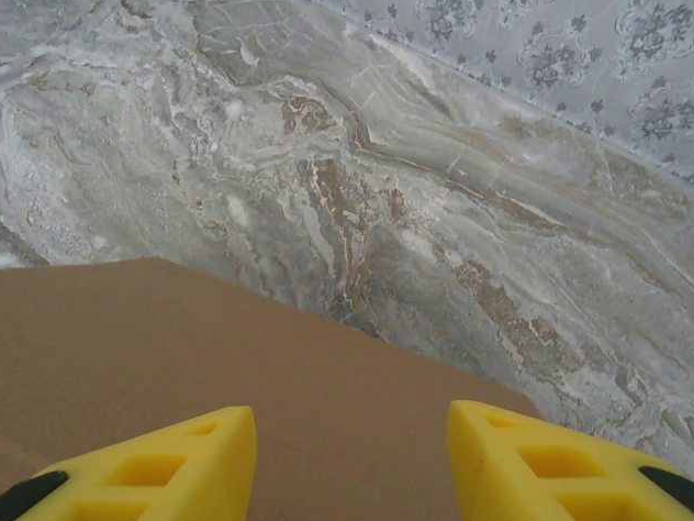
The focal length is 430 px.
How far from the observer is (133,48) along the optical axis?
432 mm

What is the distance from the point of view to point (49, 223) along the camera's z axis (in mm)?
352

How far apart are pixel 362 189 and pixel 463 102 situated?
5.88 inches

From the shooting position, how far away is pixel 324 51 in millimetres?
447

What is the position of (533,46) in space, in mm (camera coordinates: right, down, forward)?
(178, -204, 406)

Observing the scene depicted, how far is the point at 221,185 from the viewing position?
1.234ft

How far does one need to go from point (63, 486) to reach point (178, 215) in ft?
1.06

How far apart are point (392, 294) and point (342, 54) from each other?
26.6 cm

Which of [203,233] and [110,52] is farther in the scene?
[110,52]

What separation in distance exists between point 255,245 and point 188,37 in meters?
0.25

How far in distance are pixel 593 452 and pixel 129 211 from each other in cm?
37.6

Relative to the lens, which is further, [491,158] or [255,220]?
[491,158]

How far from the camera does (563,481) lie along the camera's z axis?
0.06m

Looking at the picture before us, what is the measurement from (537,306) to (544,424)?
298 mm

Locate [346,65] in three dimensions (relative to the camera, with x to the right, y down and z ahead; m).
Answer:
(-0.001, -0.201, 0.441)

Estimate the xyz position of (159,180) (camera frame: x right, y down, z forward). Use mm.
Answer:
(-164, -70, 374)

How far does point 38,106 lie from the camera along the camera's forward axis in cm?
39.7

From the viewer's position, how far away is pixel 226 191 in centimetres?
37.4

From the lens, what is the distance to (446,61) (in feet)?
1.50

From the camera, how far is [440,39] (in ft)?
1.48
